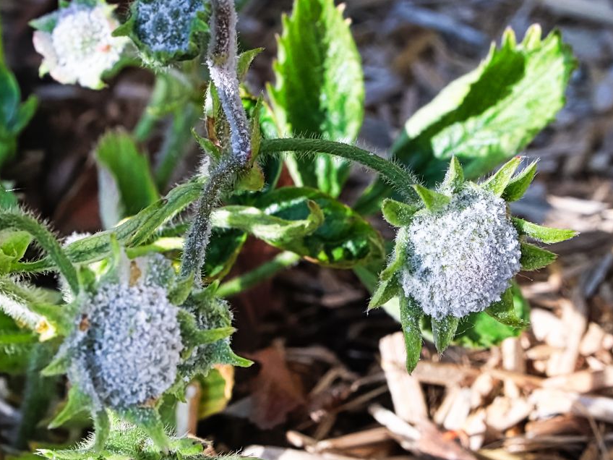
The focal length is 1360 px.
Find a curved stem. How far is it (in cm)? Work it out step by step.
Pixel: (353, 155)
Edge pixels: (263, 139), (417, 181)
Span in the image = √((417 − 263)² + (181 − 139)²) = 160 px
Real span ≈ 2.2 cm
Distance from the camera = focal length × real span / span in the image = 1360 × 2.2 / 160 = 18.7 cm
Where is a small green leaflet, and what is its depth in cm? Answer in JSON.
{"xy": [317, 84], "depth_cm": 23.0}
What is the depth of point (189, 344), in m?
0.170
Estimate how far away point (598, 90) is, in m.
0.308
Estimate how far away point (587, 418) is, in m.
0.237
